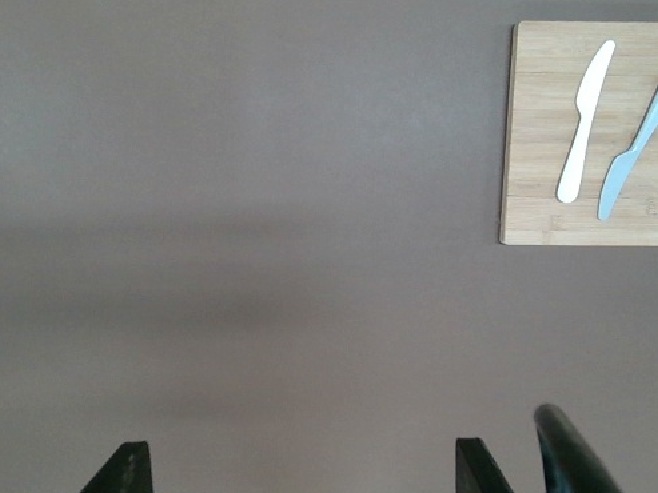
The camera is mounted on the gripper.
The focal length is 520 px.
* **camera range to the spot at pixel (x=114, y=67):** 22.0 inches
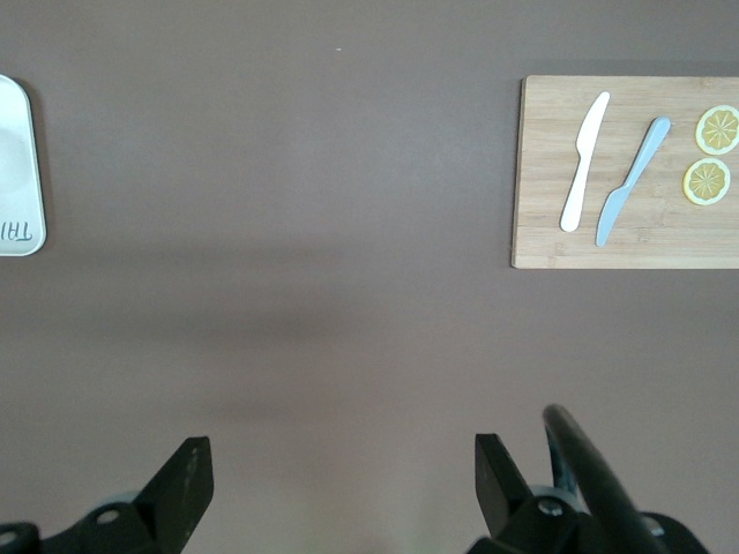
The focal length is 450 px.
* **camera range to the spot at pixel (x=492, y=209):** 22.8 inches
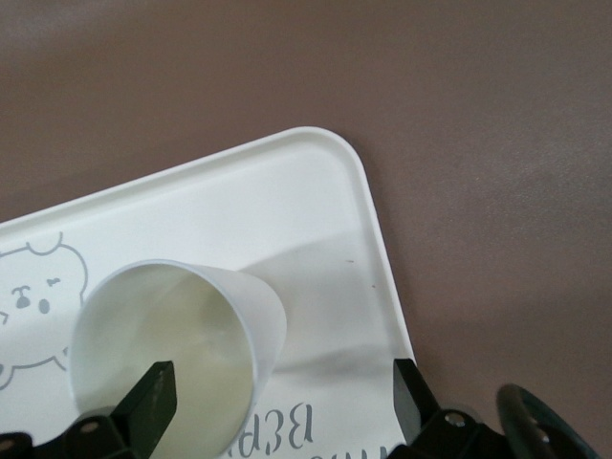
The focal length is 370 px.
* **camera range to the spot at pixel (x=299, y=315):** 8.2 inches
